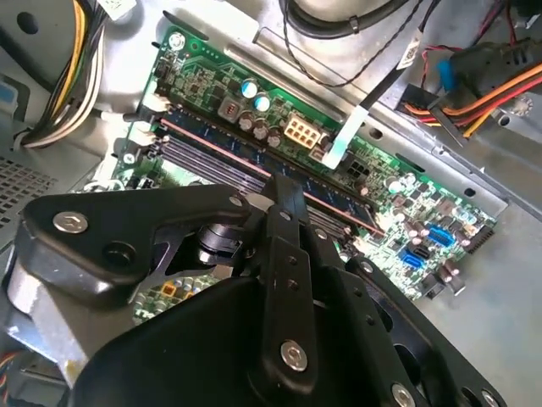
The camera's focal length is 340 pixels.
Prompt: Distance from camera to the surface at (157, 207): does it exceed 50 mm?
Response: yep

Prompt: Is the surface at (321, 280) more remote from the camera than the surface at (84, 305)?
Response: yep

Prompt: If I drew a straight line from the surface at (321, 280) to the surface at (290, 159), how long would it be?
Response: about 112 mm

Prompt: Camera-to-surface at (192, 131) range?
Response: about 164 mm

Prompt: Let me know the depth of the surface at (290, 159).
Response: about 200 mm

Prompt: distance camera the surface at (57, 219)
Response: about 69 mm

